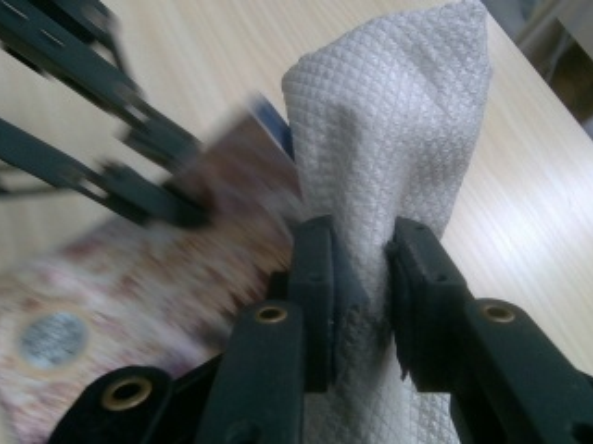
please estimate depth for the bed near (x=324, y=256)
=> Not in frame.
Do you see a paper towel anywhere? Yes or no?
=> Yes.
